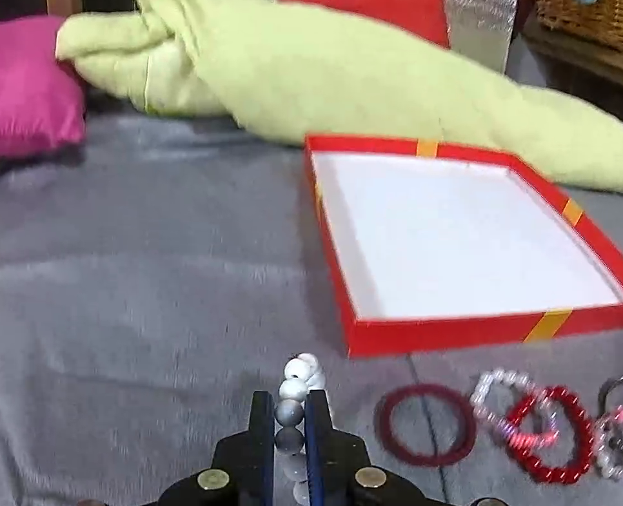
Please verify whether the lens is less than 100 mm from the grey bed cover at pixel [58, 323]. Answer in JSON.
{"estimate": false}

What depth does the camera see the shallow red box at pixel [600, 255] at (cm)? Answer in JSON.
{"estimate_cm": 30.3}

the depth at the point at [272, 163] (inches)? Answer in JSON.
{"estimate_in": 16.7}

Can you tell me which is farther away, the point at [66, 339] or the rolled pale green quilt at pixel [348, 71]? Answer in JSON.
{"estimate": "rolled pale green quilt at pixel [348, 71]"}

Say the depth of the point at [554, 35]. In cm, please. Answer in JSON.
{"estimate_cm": 75.2}

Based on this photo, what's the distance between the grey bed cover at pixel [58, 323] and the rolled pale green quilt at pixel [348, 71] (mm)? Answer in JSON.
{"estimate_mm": 372}

